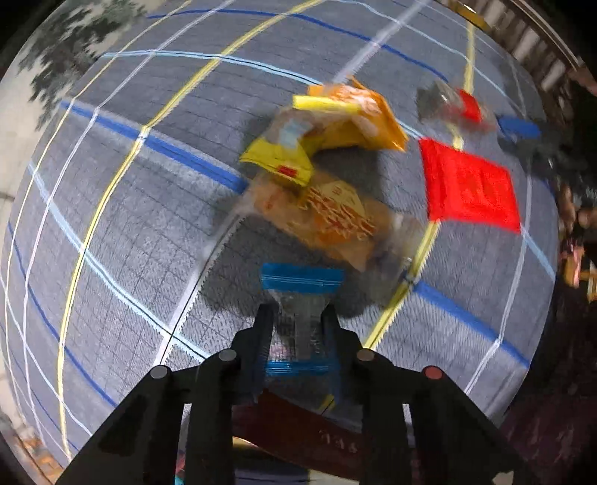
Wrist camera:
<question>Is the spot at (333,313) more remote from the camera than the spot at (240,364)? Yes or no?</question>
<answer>yes</answer>
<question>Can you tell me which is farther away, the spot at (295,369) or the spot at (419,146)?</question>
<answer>spot at (419,146)</answer>
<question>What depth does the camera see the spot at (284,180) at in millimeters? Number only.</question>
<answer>113</answer>
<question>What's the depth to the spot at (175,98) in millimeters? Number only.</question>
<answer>139</answer>
